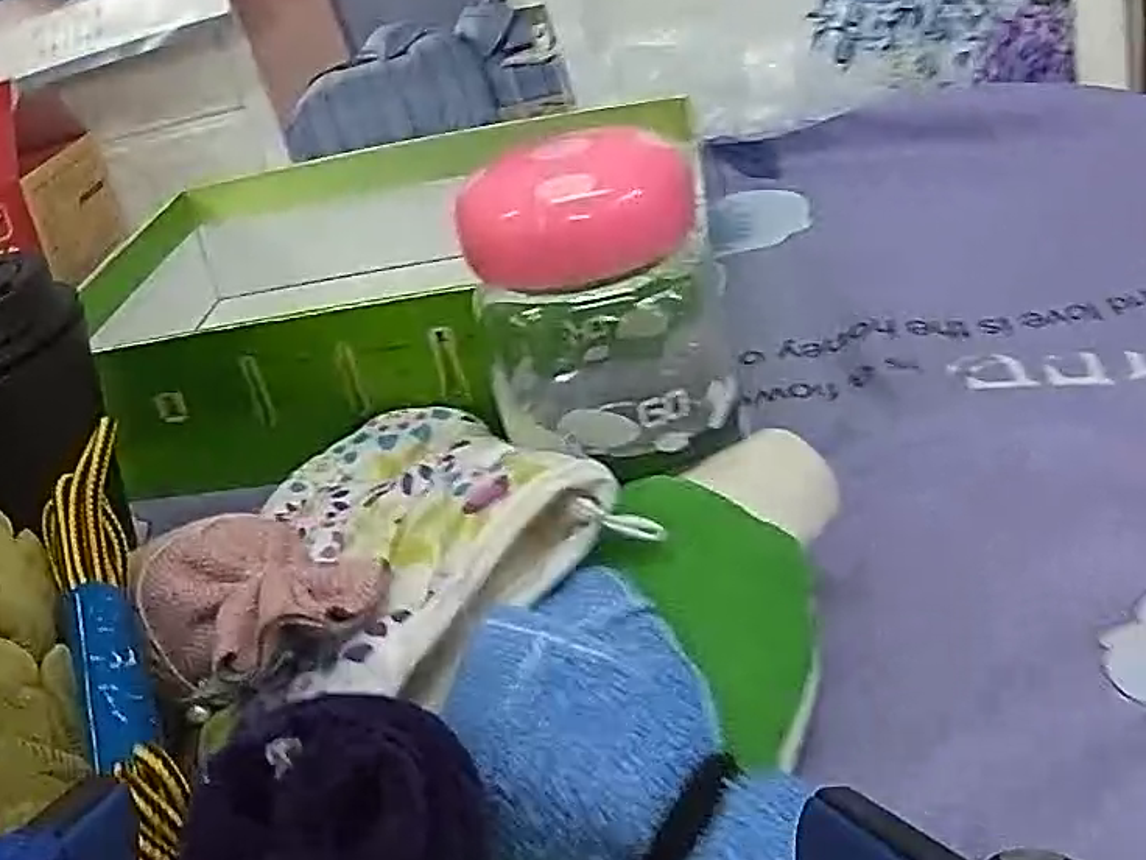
<question>With y pointing up, when moving the mouse from the shiny pink lid to the blue plush toy, is the vertical offset positive or negative?
1. positive 2. negative</question>
<answer>2</answer>
<question>Which half of the picture (right or left) would you mask so that the part of the green box seen at <304, 396> disappears?
1. left 2. right</question>
<answer>1</answer>
